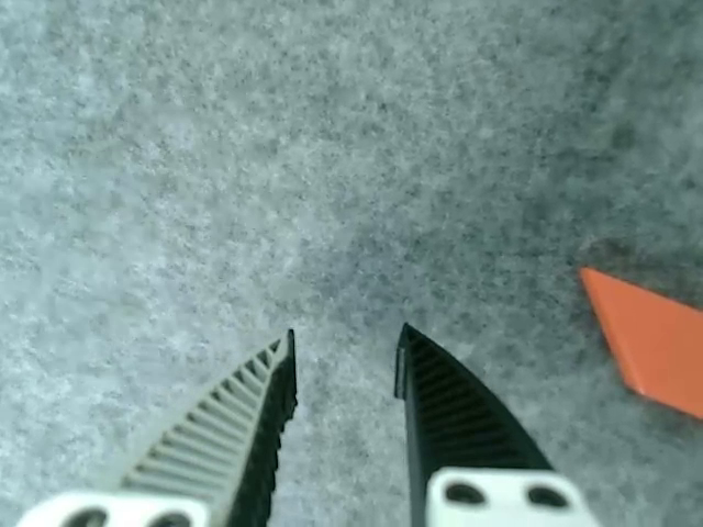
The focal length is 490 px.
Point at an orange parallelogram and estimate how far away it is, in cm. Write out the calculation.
Pixel: (654, 346)
Edges: (625, 383), (661, 294)
Apparent span = sqrt((661 - 625)^2 + (383 - 294)^2) = 96 px
Real span ≈ 2.5 cm
Depth = focal length * real span / apparent span = 490 * 2.5 / 96 = 12.8 cm
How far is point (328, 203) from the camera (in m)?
0.141
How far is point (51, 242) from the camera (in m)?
0.153
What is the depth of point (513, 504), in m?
0.069
